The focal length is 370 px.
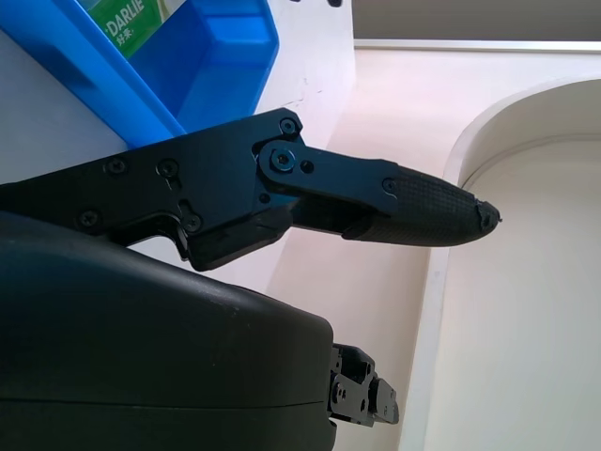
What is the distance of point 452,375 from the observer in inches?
31.75

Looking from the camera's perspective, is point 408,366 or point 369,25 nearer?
point 408,366

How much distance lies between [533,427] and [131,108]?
872 mm

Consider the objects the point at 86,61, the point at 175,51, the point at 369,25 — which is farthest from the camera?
the point at 369,25

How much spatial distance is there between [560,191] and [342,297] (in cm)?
60.5

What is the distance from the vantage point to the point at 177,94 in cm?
33.2

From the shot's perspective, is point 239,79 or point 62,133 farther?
point 239,79

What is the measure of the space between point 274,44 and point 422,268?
0.70 meters

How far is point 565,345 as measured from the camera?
2.489 feet

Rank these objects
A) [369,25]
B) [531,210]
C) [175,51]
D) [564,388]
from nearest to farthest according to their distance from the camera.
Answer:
[175,51] → [564,388] → [531,210] → [369,25]

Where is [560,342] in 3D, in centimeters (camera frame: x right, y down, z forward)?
(52.7, 24.2, 76.5)

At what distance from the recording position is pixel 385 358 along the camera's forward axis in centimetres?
86.2

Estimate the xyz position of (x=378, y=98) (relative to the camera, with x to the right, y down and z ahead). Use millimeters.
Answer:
(232, -422, 1211)

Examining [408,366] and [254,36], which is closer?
[254,36]

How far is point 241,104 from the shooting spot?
1.080ft

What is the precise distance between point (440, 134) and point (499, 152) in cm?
16.9

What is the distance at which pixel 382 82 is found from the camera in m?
1.23

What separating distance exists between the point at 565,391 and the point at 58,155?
0.91m

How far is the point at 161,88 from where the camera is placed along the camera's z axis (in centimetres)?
31.4

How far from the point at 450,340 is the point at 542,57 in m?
0.85

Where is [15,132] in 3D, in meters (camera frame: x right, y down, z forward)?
(-0.178, -0.057, 0.222)

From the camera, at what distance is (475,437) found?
742 millimetres

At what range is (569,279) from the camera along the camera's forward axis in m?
0.81
